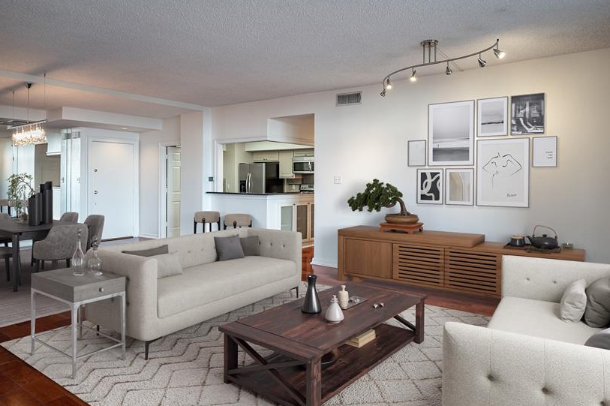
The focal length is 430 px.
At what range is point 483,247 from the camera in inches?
183

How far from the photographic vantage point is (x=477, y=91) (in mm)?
5130

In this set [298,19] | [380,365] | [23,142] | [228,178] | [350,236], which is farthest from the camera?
[228,178]

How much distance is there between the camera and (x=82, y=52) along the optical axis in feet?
15.3

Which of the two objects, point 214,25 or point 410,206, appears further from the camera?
point 410,206

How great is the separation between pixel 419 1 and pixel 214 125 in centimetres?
546

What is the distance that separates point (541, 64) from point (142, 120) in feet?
23.7

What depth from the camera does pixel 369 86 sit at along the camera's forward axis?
6.01 m

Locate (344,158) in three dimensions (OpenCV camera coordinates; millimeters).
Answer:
(574, -650, 6290)

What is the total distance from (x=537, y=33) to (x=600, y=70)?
1.04 metres

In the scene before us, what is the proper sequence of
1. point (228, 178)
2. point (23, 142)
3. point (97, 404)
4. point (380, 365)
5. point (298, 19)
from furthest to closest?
1. point (228, 178)
2. point (23, 142)
3. point (298, 19)
4. point (380, 365)
5. point (97, 404)

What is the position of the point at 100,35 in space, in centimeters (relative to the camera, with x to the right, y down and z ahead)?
(-193, -159, 411)

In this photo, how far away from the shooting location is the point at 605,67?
435 centimetres

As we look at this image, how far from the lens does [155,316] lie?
313 centimetres

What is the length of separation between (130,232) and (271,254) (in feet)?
19.9

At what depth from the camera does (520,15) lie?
349 cm

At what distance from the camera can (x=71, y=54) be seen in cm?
472

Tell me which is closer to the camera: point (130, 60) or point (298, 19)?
point (298, 19)

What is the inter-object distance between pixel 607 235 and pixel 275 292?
3482 millimetres

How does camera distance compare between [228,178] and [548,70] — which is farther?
[228,178]

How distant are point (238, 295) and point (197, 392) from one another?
4.12 ft

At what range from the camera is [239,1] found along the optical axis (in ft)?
10.8

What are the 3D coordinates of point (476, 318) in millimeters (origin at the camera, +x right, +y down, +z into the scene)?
(1649, 1107, 4099)
